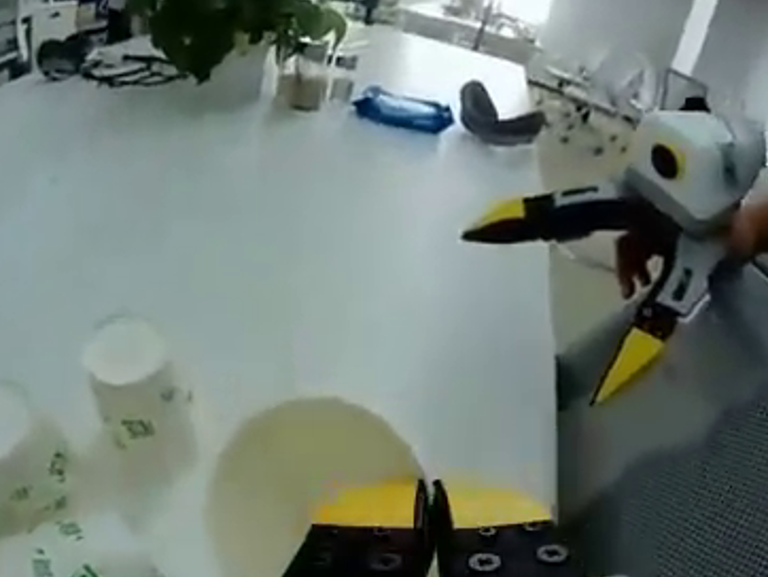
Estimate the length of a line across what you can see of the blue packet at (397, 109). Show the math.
Real size ≈ 17.0 cm
Endpoints: (358, 99), (451, 123)
Size in the image = √((451 − 358)² + (123 − 99)²) = 96 px
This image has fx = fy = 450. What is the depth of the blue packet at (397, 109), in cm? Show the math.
Distance = focal length × real size / size in the image = 450 × 17.0 / 96 = 79.7 cm
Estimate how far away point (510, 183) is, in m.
0.673
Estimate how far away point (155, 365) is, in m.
0.192
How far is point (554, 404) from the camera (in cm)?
34.5
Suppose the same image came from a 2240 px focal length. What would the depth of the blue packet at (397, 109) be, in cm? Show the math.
Distance = focal length × real size / size in the image = 2240 × 17.0 / 96 = 396.7 cm
